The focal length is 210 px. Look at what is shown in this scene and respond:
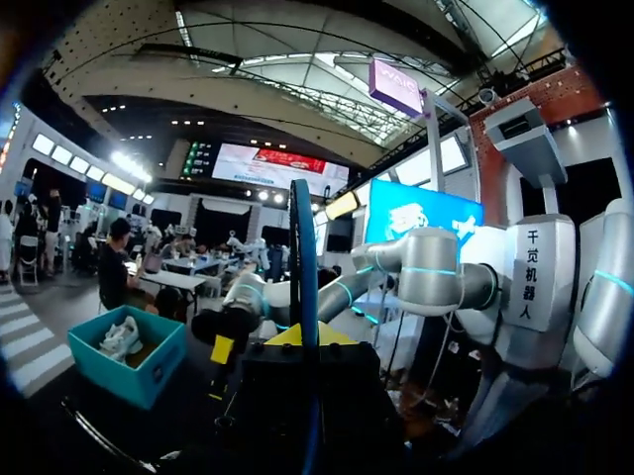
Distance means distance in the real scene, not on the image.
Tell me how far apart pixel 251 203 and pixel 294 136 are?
2511 millimetres

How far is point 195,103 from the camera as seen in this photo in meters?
4.227

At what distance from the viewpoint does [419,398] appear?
4.420 feet

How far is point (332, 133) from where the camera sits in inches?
218.28

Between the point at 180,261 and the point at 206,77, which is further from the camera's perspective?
the point at 206,77

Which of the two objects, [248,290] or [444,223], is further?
[444,223]

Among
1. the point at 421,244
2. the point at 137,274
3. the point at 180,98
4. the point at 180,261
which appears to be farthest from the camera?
the point at 180,98

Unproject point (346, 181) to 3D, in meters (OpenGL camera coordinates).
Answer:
(1.038, 2.025, -6.716)

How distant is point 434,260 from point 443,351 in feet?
6.027

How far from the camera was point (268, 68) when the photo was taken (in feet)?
13.650

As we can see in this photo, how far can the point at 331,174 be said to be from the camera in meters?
6.656

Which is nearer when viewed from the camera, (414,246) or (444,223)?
(414,246)

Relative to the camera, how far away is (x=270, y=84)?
4.820 metres

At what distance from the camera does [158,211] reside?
548.2 centimetres

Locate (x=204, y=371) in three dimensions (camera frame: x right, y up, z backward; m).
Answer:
(-0.387, -0.453, -0.558)

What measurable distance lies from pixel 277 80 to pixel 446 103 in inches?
193.67

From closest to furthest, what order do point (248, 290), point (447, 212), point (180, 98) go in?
point (248, 290)
point (447, 212)
point (180, 98)

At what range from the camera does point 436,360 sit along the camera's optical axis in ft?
5.095

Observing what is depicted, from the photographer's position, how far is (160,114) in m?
4.145

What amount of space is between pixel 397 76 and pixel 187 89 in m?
5.725

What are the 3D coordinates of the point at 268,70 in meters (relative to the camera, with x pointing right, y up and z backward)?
(-1.274, 4.765, -4.257)

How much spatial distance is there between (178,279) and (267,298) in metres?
2.007

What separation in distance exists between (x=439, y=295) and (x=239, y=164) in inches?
268.63
